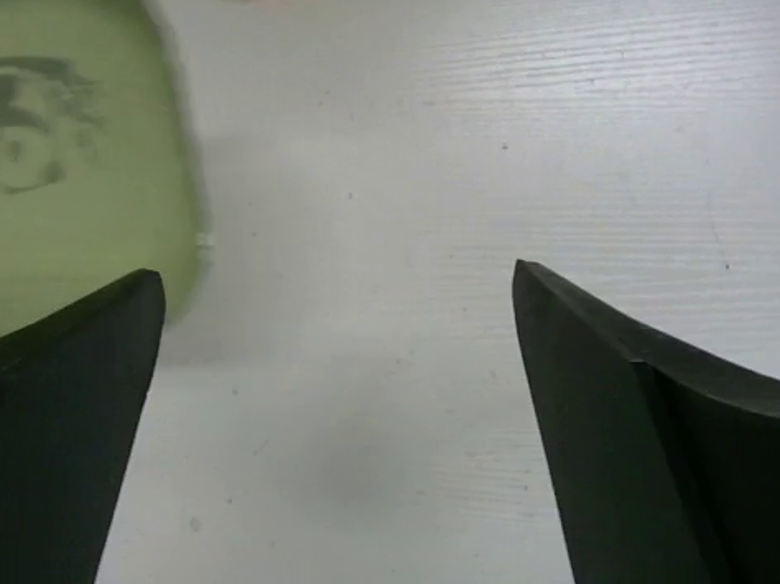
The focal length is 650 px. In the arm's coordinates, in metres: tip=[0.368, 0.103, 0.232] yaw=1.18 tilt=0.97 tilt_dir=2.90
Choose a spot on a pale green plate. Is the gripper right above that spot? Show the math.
Pale green plate: pixel (4, 73)
Where the gripper would land: (431, 262)
Gap right in the image ≈ -0.132 m
Gap up in the image ≈ 0.070 m
Image right, in the arm's axes = (cos(yaw), sin(yaw)) = (cos(1.18), sin(1.18)) = (0.381, 0.925)
Image up, in the arm's axes = (-sin(yaw), cos(yaw)) = (-0.925, 0.381)
Move = gap right × image right + gap up × image up = -0.132 × (0.381, 0.925) + 0.070 × (-0.925, 0.381) = (-0.115, -0.095) m
New position = tip + move = (0.368, 0.103) + (-0.115, -0.095) = (0.253, 0.008) m
Distance to move = √((-0.115)² + (-0.095)²) = 0.149 m
Lined up (within 0.02 m)? 0.149 ≥ 0.02, so no
